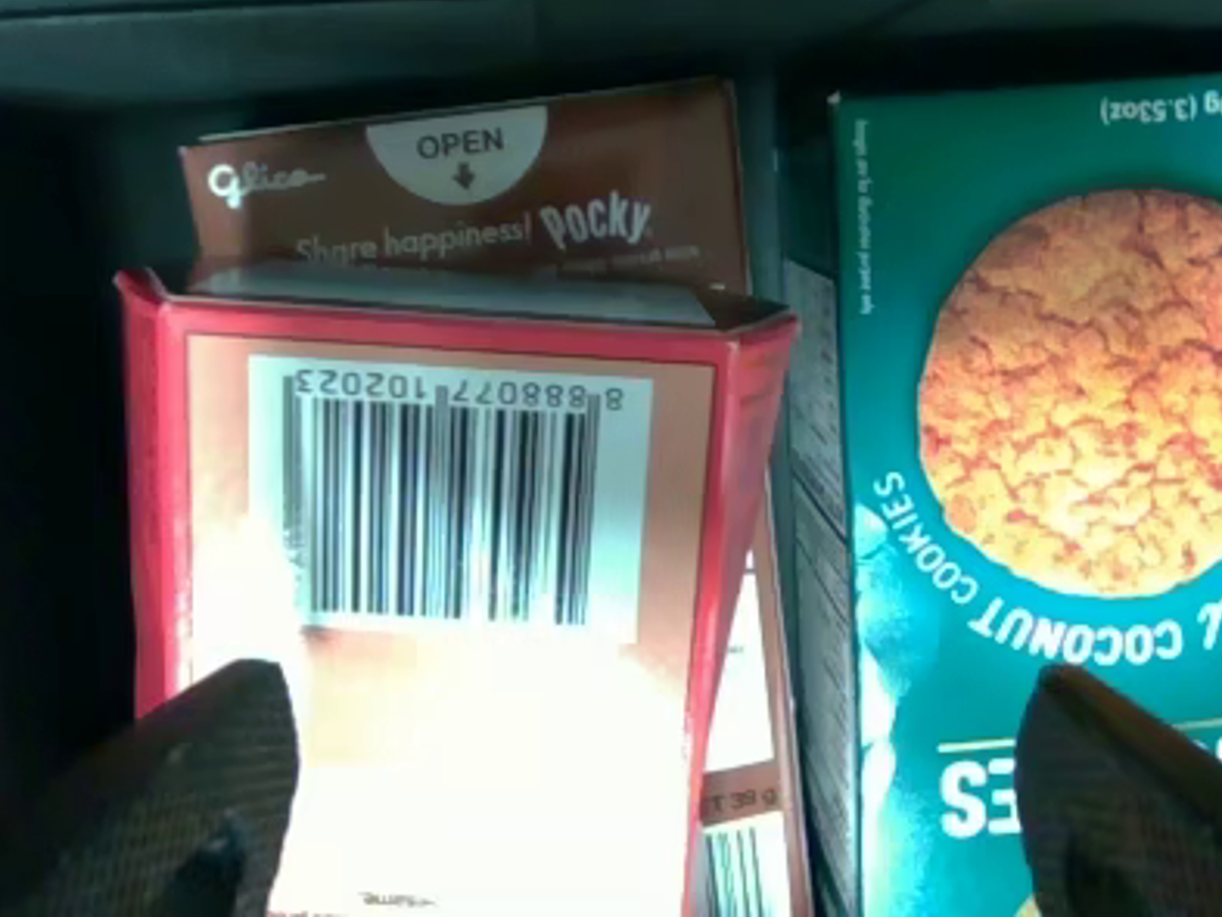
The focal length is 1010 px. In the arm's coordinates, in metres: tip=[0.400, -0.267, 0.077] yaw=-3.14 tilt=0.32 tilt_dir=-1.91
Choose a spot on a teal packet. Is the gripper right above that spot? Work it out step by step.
Teal packet: pixel (1092, 259)
Going straight down, the gripper lands at: (631, 675)
Offset right in the image ≈ 0.061 m
Offset up in the image ≈ 0.041 m
Image right, in the arm's axes = (cos(yaw), sin(yaw)) = (cos(-3.14), sin(-3.14)) = (-1.000, -0.002)
Image up, in the arm's axes = (-sin(yaw), cos(yaw)) = (0.002, -1.000)
Move = offset right × image right + offset up × image up = 0.061 × (-1.000, -0.002) + 0.041 × (0.002, -1.000) = (-0.061, -0.041) m
New position = tip + move = (0.400, -0.267) + (-0.061, -0.041) = (0.339, -0.308) m
Length of the move = √((-0.061)² + (-0.041)²) = 0.073 m
Lined up (within 0.02 m)? 0.073 ≥ 0.02, so no
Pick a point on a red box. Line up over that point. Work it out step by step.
Red box: pixel (499, 666)
Going straight down, the gripper lands at: (631, 675)
Offset right in the image ≈ -0.013 m
Offset up in the image ≈ 0.001 m
Image right, in the arm's axes = (cos(yaw), sin(yaw)) = (cos(-3.14), sin(-3.14)) = (-1.000, -0.002)
Image up, in the arm's axes = (-sin(yaw), cos(yaw)) = (0.002, -1.000)
Move = offset right × image right + offset up × image up = -0.013 × (-1.000, -0.002) + 0.001 × (0.002, -1.000) = (0.013, -0.001) m
New position = tip + move = (0.400, -0.267) + (0.013, -0.001) = (0.413, -0.268) m
Length of the move = √(0.013² + (-0.001)²) = 0.013 m
Lined up before the move (within 0.02 m)? 0.013 < 0.02, so yes
